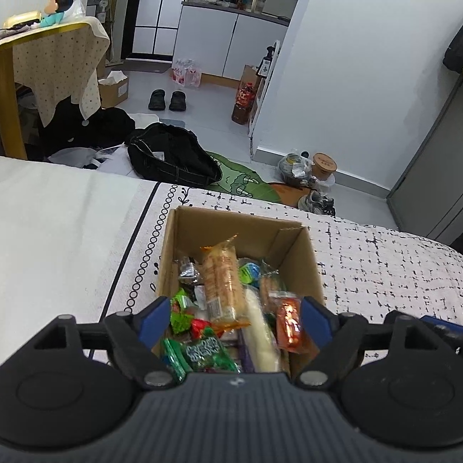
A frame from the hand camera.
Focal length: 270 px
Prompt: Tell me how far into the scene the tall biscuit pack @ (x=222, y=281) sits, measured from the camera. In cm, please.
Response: 25.8 cm

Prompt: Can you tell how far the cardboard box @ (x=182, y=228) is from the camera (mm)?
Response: 292 mm

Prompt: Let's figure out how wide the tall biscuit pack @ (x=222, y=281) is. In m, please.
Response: 0.038 m

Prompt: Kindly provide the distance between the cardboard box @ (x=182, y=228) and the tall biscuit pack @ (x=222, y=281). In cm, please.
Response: 7.8 cm

